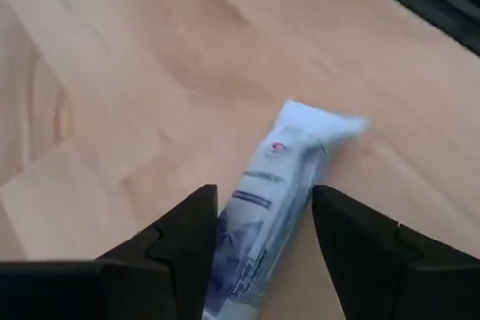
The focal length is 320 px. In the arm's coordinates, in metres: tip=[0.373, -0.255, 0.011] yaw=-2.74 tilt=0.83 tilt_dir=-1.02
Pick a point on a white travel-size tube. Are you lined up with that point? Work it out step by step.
White travel-size tube: pixel (272, 194)
Where the gripper would land if lowered vertically: (267, 201)
Offset right in the image ≈ 0.001 m
Offset up in the image ≈ 0.001 m
Image right, in the arm's axes = (cos(yaw), sin(yaw)) = (cos(-2.74), sin(-2.74)) = (-0.920, -0.391)
Image up, in the arm's axes = (-sin(yaw), cos(yaw)) = (0.391, -0.920)
Move = offset right × image right + offset up × image up = 0.001 × (-0.920, -0.391) + 0.001 × (0.391, -0.920) = (-0.001, -0.001) m
Target = tip + move = (0.373, -0.255) + (-0.001, -0.001) = (0.372, -0.256) m
Distance to move = √((-0.001)² + (-0.001)²) = 0.001 m
Lined up (within 0.02 m)? 0.001 < 0.02, so yes
